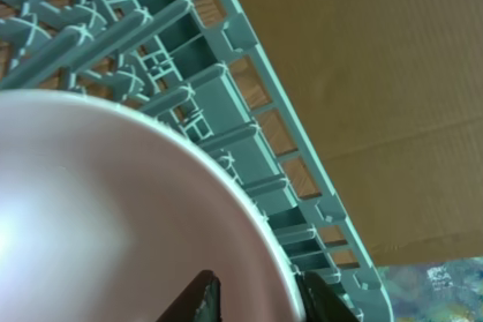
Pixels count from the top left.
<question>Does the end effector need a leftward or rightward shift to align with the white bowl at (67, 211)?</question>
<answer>My answer: left.</answer>
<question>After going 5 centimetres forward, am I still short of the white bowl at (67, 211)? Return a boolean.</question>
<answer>False</answer>
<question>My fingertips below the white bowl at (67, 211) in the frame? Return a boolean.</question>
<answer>True.</answer>
